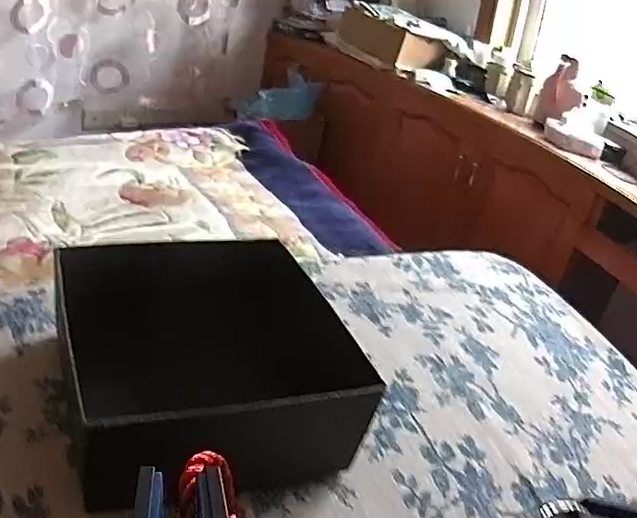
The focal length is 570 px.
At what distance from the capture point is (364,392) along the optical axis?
0.227 meters

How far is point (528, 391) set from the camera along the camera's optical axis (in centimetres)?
35.8

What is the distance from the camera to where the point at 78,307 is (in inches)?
10.76

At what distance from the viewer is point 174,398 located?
0.273 m

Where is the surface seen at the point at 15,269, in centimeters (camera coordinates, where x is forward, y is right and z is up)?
(77.0, -45.3, -0.6)

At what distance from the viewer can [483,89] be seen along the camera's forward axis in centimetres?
182.9

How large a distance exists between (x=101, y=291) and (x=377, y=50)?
1.730 meters

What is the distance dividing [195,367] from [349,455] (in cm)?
10.0

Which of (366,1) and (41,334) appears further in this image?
(366,1)

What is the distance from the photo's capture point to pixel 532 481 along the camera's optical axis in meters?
0.285

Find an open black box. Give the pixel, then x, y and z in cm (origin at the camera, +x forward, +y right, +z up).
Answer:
(218,351), at (30.7, -5.5, -5.1)

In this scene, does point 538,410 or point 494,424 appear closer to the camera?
point 494,424

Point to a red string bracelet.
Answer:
(193, 486)

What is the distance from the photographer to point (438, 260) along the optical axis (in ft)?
1.597

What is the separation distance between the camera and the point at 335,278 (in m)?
0.415

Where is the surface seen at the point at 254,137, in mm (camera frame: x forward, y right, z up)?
(1498, -162, 328)

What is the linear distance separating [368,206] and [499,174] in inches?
21.33

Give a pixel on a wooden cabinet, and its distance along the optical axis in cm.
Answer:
(503, 158), 146.7 cm

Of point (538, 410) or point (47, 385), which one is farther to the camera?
point (538, 410)

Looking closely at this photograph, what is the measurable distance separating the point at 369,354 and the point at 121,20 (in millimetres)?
1923
